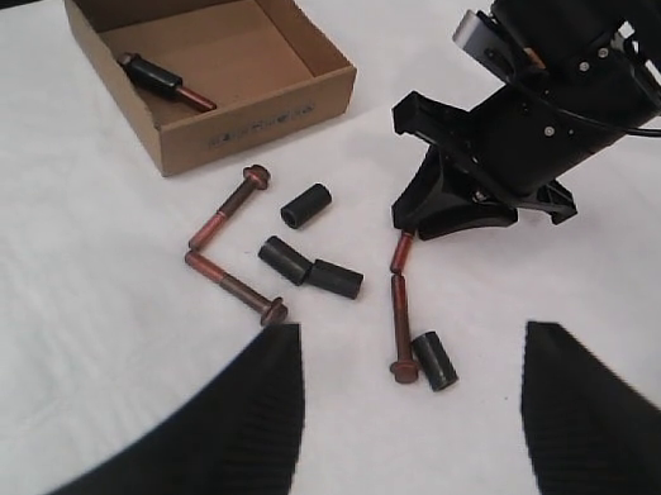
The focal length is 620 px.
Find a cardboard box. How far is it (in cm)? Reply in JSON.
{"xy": [212, 15], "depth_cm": 53.0}
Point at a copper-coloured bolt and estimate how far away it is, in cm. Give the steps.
Location: (257, 176)
Edge pixels: (188, 245), (265, 169)
Size in the image = √((265 - 188)² + (245 - 169)²) = 108 px
Physical size ≈ 7.4 cm
Distance = focal length · physical size / size in the image = 620 · 7.4 / 108 = 42.5 cm
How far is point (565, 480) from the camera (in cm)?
9.5
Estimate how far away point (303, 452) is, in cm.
36.3
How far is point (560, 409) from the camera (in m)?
0.096
